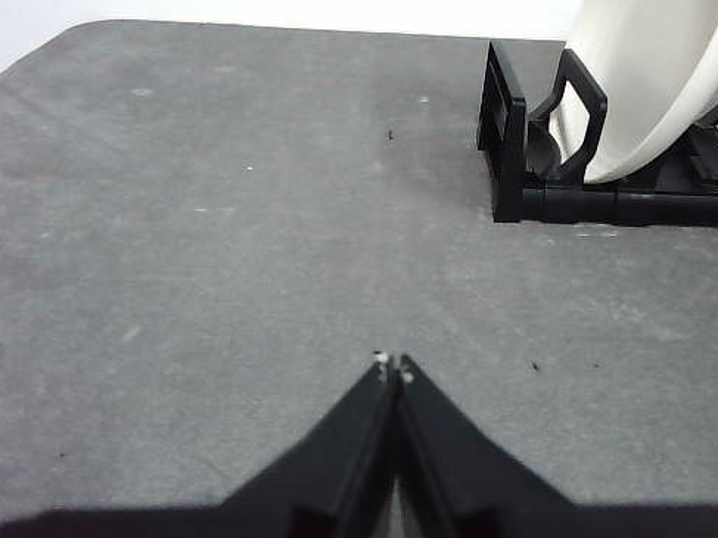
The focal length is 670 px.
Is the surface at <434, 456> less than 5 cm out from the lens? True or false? false
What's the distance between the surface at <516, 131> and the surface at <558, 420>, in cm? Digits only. 18.0
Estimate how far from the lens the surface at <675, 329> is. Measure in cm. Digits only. 32.6
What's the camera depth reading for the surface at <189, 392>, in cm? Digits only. 29.1
